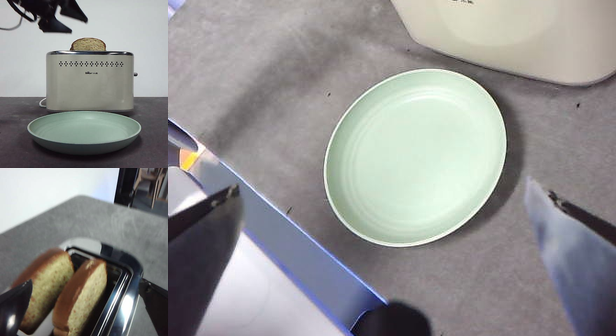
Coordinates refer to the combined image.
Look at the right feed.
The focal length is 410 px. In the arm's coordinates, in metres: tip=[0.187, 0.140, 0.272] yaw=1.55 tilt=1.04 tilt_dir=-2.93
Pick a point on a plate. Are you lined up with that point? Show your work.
Plate: pixel (413, 155)
Going straight down, the gripper lands at: (501, 327)
Error right in the picture ≈ -0.067 m
Error up in the picture ≈ 0.168 m
Picture right, in the arm's axes = (cos(yaw), sin(yaw)) = (cos(1.55), sin(1.55)) = (0.021, 1.000)
Picture up, in the arm's axes = (-sin(yaw), cos(yaw)) = (-1.000, 0.021)
Move = error right * picture right + error up * picture up = -0.067 * (0.021, 1.000) + 0.168 * (-1.000, 0.021) = (-0.169, -0.063) m
Target = tip + move = (0.187, 0.140) + (-0.169, -0.063) = (0.018, 0.077) m
Distance to move = sqrt((-0.169)^2 + (-0.063)^2) = 0.180 m
Lined up (within 0.02 m)? 0.180 >= 0.02, so no
